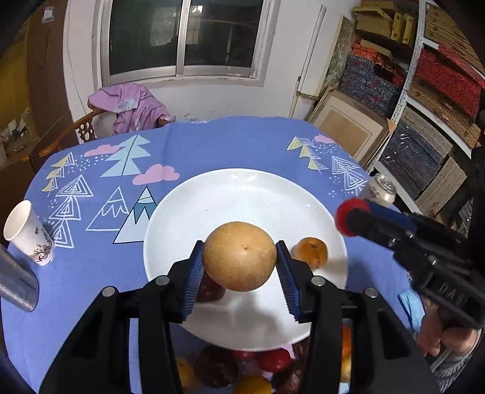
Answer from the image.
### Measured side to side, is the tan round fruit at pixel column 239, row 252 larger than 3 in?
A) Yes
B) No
B

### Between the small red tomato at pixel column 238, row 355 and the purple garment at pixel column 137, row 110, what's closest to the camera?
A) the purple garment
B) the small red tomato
B

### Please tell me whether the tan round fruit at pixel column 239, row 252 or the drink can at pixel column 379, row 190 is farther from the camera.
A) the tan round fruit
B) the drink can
B

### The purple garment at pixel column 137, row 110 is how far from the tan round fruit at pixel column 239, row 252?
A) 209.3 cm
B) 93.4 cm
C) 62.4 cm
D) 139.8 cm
B

